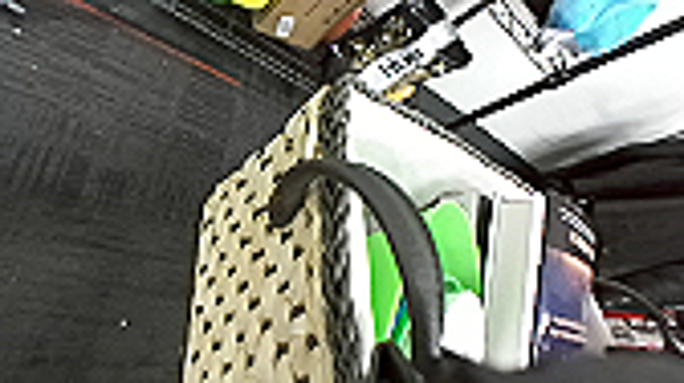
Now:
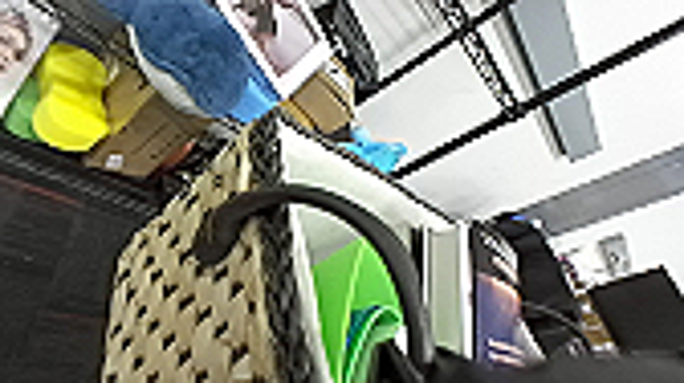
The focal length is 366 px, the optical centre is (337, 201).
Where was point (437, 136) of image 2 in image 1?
[658, 3]
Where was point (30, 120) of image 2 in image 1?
out of view
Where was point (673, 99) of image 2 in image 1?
out of view
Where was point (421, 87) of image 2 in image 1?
out of view
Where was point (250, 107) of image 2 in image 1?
out of view
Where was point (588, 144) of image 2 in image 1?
out of view
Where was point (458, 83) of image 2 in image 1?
out of view
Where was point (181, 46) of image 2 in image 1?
out of view
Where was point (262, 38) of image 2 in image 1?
out of view
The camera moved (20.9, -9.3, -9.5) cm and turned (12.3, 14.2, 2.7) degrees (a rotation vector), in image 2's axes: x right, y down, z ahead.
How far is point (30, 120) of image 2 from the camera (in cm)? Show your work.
In image 1: out of view, so can't triangulate
Estimated depth ~ 72.3 cm
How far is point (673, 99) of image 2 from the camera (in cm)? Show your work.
In image 1: out of view, so can't triangulate
Estimated depth ~ 118.1 cm
